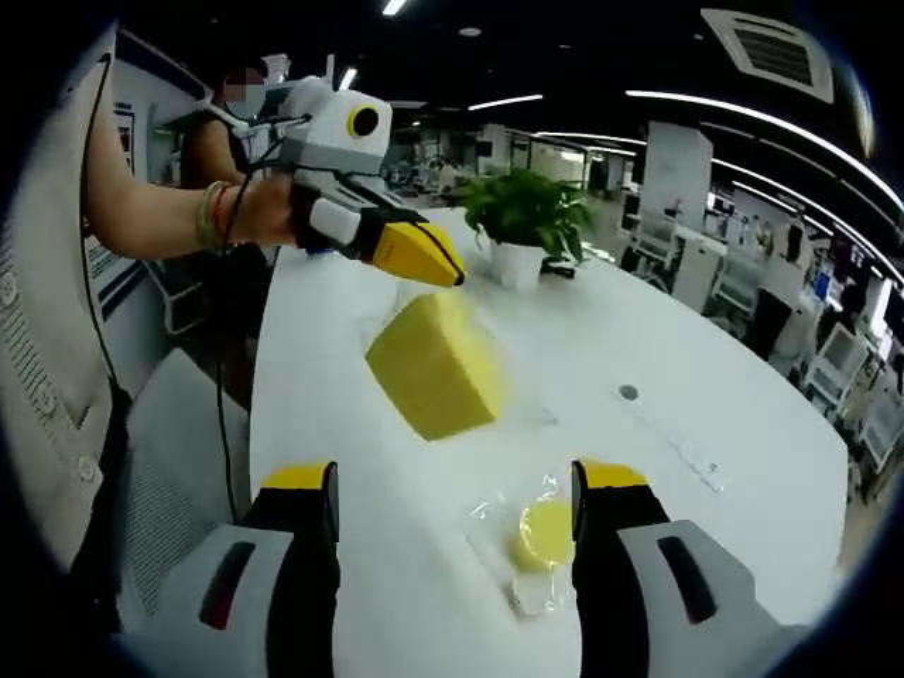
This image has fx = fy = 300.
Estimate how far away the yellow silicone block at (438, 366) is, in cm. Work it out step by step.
Actual size ≈ 8.6 cm
Endpoints: (402, 311), (477, 425)
Size in pixels = √((477 - 402)² + (425 - 311)²) = 136 px
Depth = focal length × actual size / size in pixels = 300 × 8.6 / 136 = 19.0 cm
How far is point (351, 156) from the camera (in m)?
0.18
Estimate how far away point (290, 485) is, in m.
0.08
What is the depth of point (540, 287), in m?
0.82
